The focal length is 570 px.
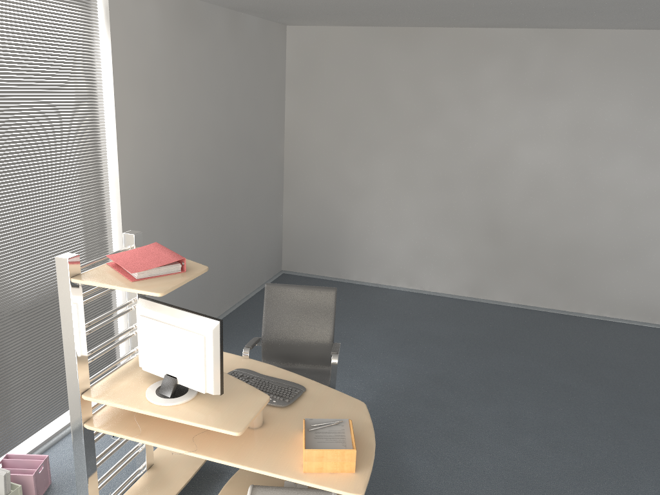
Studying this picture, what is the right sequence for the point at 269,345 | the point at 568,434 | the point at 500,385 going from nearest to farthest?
the point at 269,345, the point at 568,434, the point at 500,385

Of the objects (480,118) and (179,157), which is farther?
(480,118)

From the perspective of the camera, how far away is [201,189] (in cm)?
521

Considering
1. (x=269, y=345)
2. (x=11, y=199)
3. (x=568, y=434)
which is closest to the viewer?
(x=11, y=199)

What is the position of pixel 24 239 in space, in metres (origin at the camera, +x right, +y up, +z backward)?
(-1.84, 0.05, -3.44)

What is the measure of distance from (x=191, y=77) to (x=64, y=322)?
9.29 ft

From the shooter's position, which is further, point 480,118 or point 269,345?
point 480,118

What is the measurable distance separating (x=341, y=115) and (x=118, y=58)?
3.14 m

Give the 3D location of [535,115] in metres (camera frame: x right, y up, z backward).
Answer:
(2.15, 1.38, -6.00)

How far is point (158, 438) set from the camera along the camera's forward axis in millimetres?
2665

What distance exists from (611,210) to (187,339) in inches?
197

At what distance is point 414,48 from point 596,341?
359cm

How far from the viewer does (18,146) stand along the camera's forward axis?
332 cm

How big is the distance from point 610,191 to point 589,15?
1.97 m

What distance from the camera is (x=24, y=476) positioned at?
3180 mm

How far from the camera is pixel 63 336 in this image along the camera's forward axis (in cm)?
265

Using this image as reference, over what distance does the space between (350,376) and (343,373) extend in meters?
0.08

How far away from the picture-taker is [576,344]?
5.62 m

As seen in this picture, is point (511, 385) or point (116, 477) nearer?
point (116, 477)

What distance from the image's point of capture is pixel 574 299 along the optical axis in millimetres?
6338

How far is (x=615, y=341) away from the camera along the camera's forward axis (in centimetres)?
572

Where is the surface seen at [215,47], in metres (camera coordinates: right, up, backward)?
(-1.03, 1.80, -5.14)

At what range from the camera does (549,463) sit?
3.78 meters
